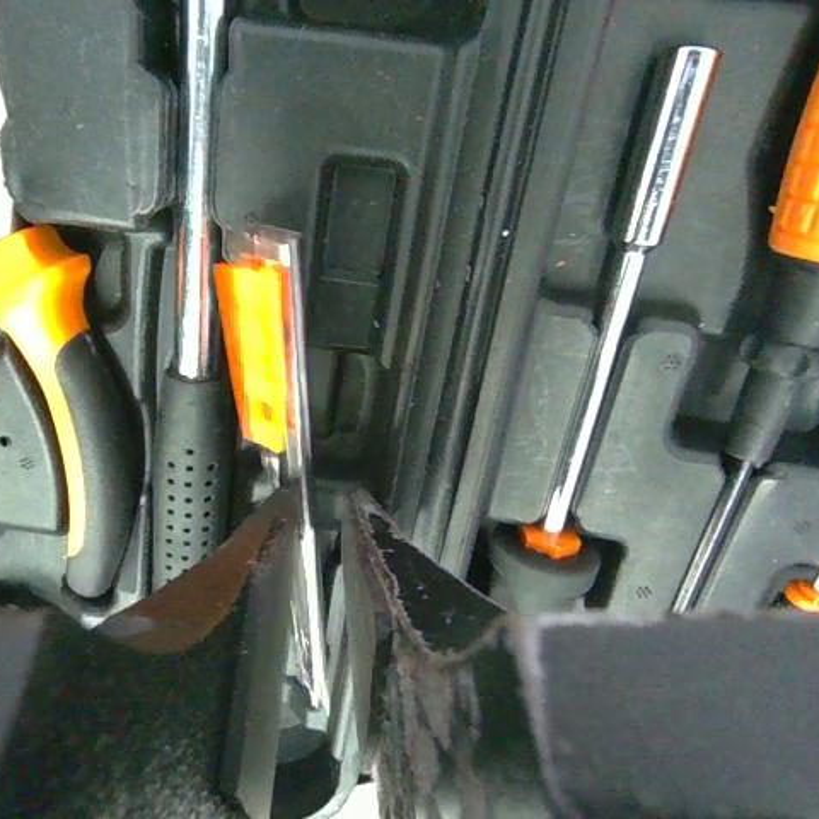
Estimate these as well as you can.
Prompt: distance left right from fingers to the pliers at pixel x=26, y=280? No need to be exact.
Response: 6 centimeters left

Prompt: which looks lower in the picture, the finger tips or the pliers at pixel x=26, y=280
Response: the finger tips

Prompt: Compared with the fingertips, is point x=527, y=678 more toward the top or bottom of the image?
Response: bottom

